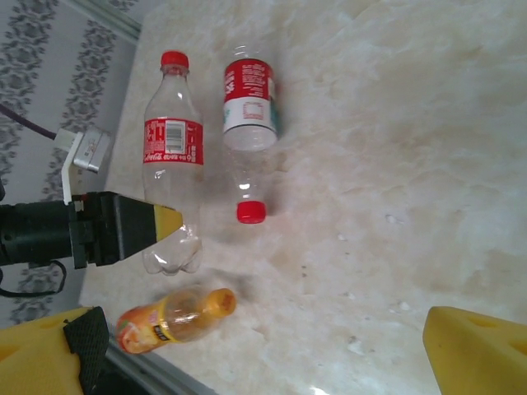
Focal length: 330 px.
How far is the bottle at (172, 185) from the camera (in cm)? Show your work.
Real size ≈ 23.8 cm
Edges: (172, 51), (172, 274)
Size in pixels = 274 - 51 = 223 px
Distance from the camera = focal length * real size / size in pixels = 330 * 23.8 / 223 = 35.2 cm
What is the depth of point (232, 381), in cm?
36.3
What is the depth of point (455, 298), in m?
0.238
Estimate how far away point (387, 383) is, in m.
0.256
